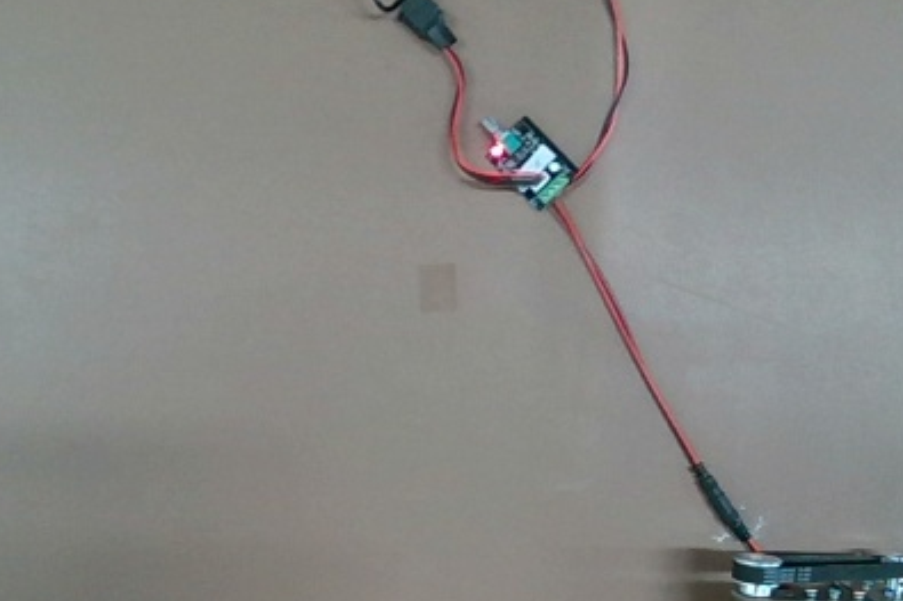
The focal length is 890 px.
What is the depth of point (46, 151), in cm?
54.7
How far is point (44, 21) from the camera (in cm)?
53.9
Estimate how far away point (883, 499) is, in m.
0.58
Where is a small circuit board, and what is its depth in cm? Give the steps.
Location: (522, 147)
Edge pixels: (492, 120), (560, 193)
Size in pixels = √((560 − 492)² + (193 − 120)²) = 100 px
True size ≈ 6.3 cm
Distance from the camera = focal length × true size ÷ size in pixels = 890 × 6.3 ÷ 100 = 56.1 cm
